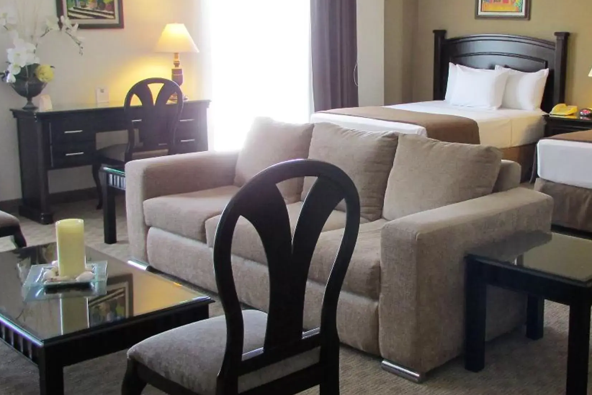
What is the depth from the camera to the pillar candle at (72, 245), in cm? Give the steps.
Edges: (69, 218), (72, 278)
True size parallel to the image plane ≈ 22.0 cm
Apparent size = √((72 - 69)² + (278 - 218)²) = 60 px
Focal length ≈ 790 px
Depth = focal length × true size / apparent size = 790 × 22.0 / 60 = 289.7 cm
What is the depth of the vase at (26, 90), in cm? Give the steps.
Edges: (17, 75), (36, 108)
True size parallel to the image plane ≈ 25.8 cm
Apparent size = √((36 - 17)² + (108 - 75)²) = 38 px
Depth = focal length × true size / apparent size = 790 × 25.8 / 38 = 536.4 cm
